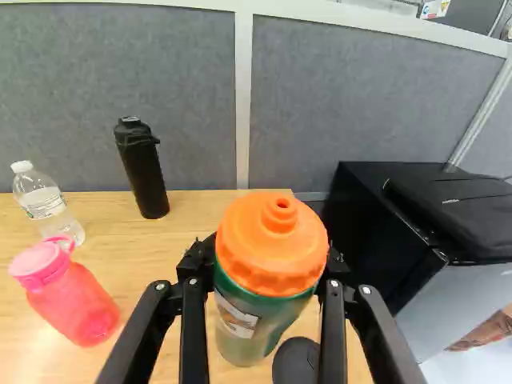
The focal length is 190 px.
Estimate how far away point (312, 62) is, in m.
0.501
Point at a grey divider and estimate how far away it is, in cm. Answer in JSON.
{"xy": [342, 94], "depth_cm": 55.9}
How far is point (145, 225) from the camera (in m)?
0.489
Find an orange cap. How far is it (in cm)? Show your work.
Pixel: (270, 242)
Edges: (216, 233), (326, 255)
Apparent size = sqrt((326 - 216)^2 + (255 - 233)^2) = 112 px
True size ≈ 5.9 cm
Distance from the camera = focal length * true size / apparent size = 190 * 5.9 / 112 = 10.0 cm
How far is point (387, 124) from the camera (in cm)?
63.6
